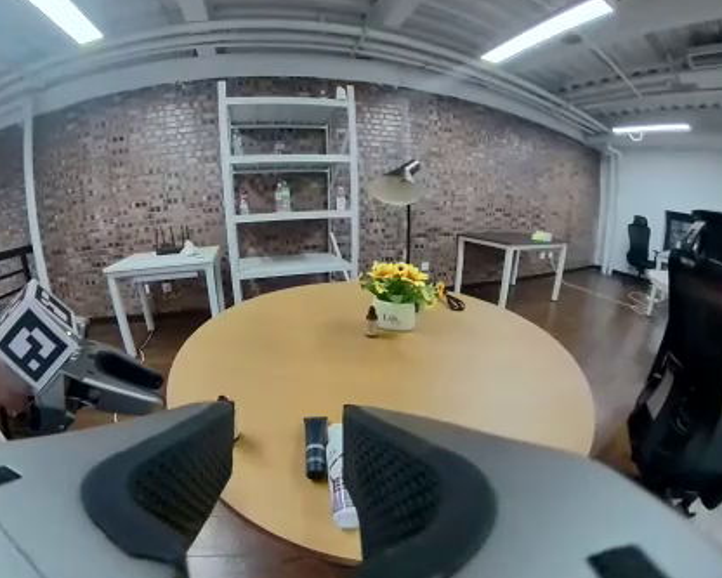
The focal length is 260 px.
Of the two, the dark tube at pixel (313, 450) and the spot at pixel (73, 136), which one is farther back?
The spot at pixel (73, 136) is the more distant one.
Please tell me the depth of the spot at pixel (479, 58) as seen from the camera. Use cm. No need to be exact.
It's about 220 cm away.
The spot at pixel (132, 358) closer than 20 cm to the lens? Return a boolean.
False
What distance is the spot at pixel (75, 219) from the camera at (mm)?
Somewhere near 1567 mm.
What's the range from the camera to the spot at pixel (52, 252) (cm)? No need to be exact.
152 cm.
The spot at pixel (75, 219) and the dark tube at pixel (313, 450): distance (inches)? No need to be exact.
~123 in
